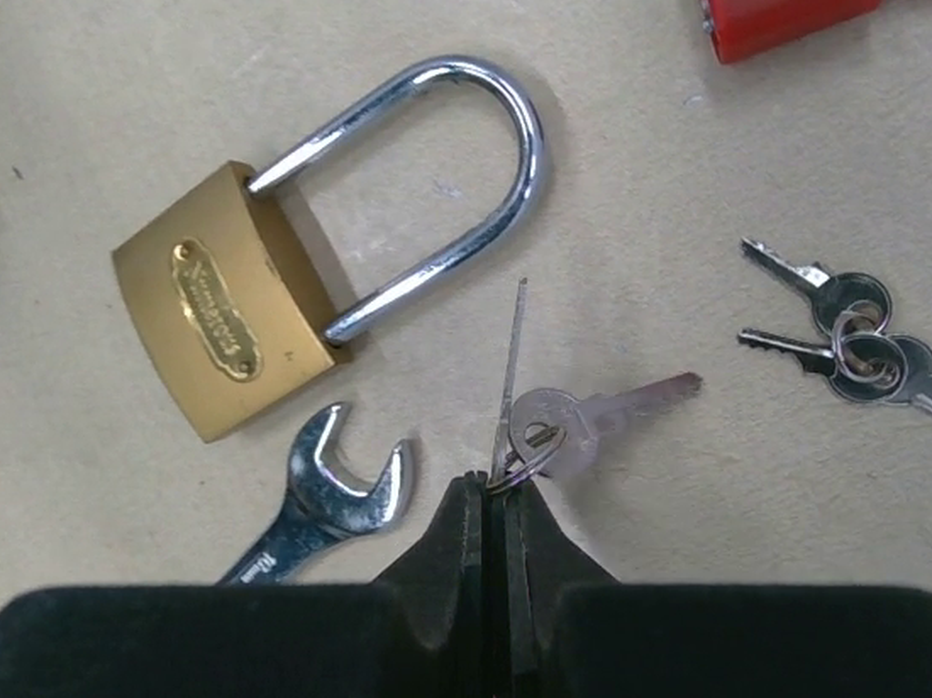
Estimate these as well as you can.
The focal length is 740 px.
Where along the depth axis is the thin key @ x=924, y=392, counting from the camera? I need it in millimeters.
approx. 146 mm
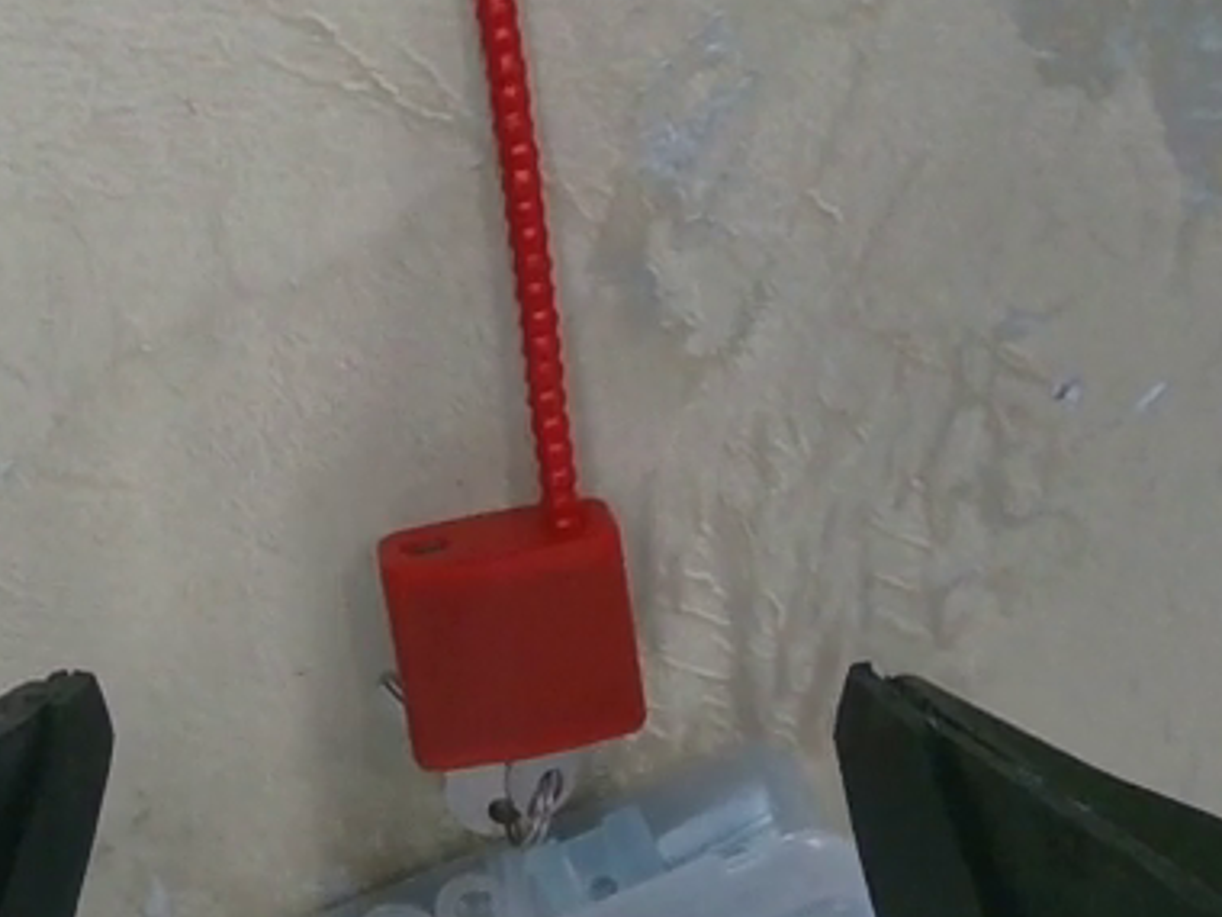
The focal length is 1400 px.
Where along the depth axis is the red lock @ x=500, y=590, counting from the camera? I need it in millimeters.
approx. 189 mm
